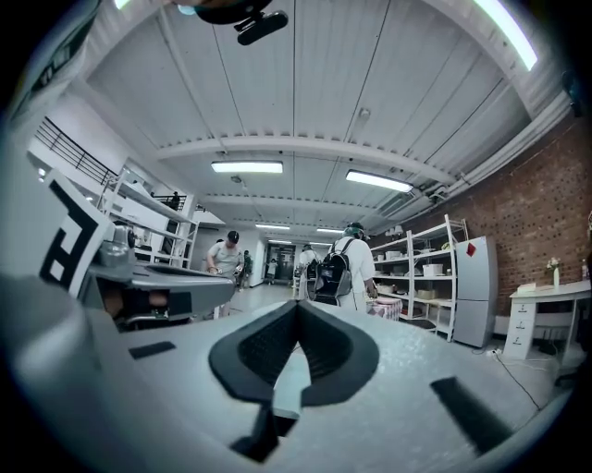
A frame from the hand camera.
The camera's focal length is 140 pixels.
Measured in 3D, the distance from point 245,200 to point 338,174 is 2.6 meters.
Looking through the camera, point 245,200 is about 3.8 meters away.
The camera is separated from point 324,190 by 3.2 meters.
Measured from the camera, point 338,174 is 2.6 meters away.
